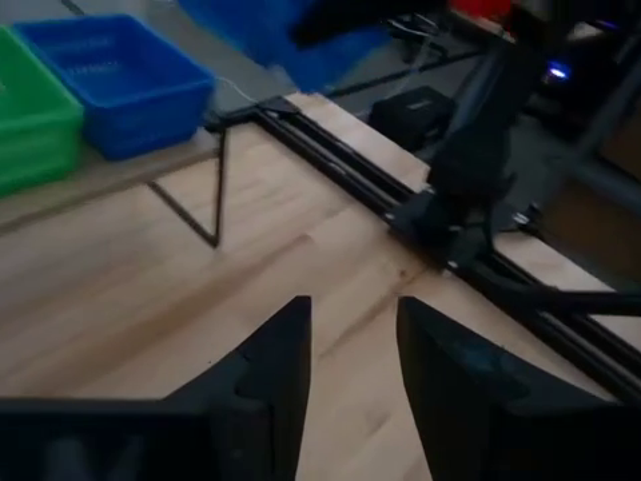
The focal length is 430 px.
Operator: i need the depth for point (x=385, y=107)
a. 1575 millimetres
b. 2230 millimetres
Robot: b. 2230 millimetres
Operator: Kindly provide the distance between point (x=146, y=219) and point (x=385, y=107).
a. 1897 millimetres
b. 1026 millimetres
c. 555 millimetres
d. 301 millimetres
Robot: a. 1897 millimetres
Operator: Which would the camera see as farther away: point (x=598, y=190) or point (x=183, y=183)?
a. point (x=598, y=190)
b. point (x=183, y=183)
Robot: a. point (x=598, y=190)
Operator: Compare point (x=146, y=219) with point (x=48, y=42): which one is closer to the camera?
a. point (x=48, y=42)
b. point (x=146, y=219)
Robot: a. point (x=48, y=42)
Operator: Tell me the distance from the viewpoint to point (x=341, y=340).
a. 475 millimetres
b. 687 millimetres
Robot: a. 475 millimetres
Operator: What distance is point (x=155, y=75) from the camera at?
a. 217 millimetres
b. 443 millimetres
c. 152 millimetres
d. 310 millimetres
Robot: b. 443 millimetres
